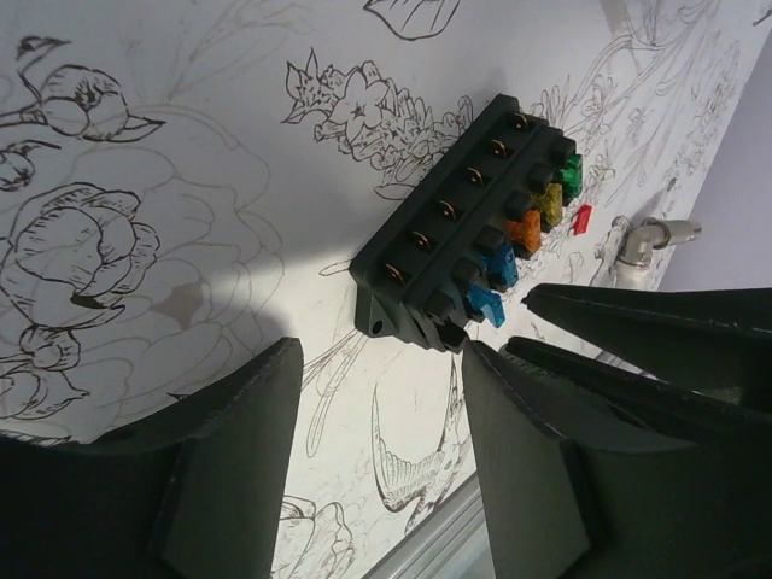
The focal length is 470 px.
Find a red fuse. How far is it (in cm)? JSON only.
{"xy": [583, 216], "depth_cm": 30.3}
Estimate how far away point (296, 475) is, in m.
0.19
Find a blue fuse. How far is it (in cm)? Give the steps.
Position in the image: (484, 300)
Edges: (469, 288), (504, 317)
Apparent span = √((504 − 469)² + (317 − 288)²) = 45 px
True span ≈ 1.7 cm
Distance = focal length × true span / apparent span = 470 × 1.7 / 45 = 17.8 cm
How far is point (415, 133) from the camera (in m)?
0.16
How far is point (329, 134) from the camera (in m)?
0.13
